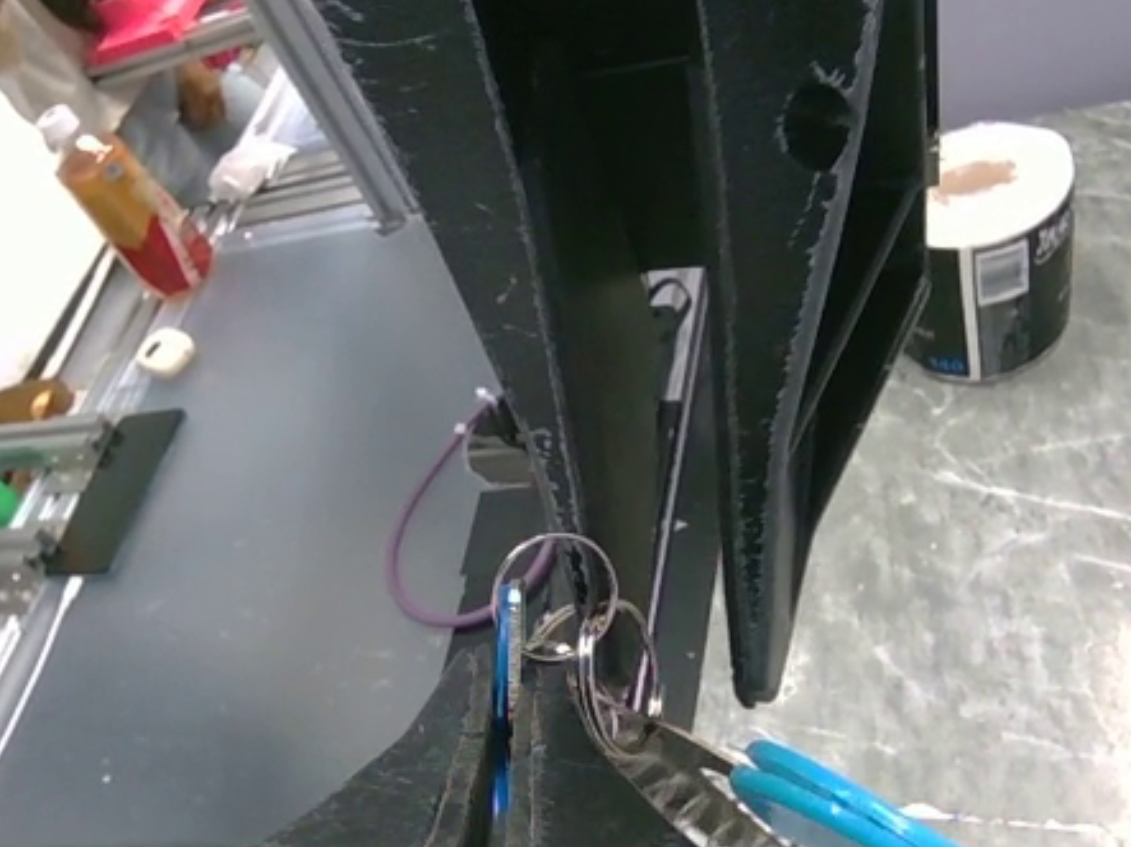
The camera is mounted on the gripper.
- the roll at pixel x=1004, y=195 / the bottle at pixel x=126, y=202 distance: 719 millimeters
